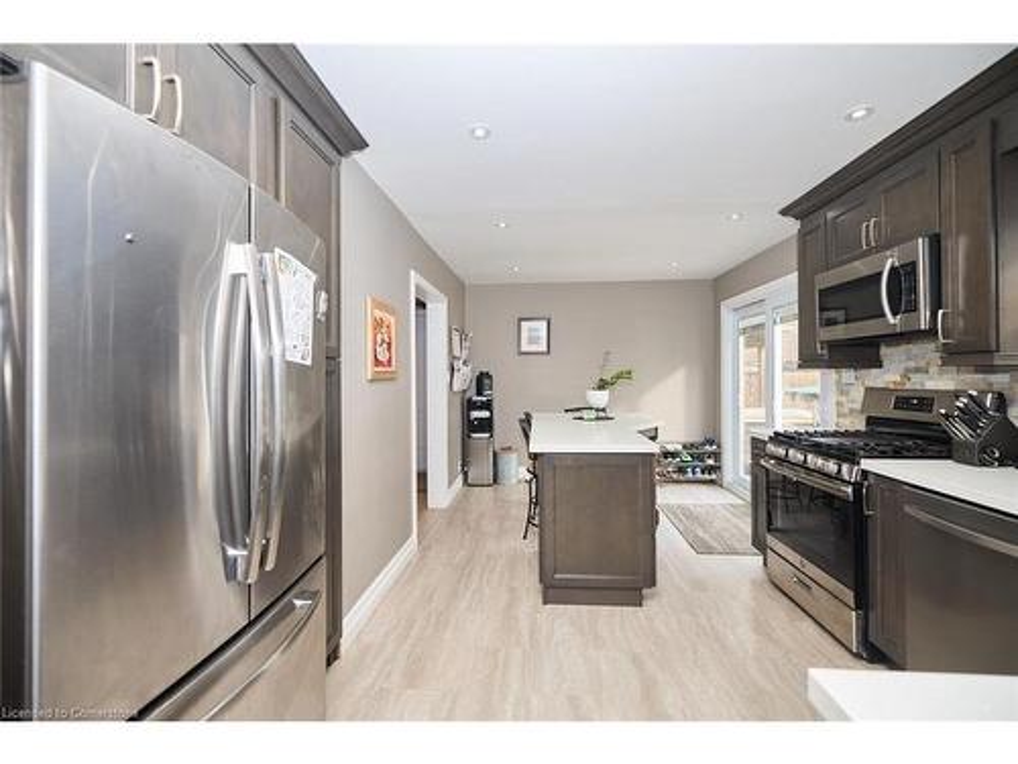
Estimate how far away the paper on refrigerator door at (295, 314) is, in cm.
124.9
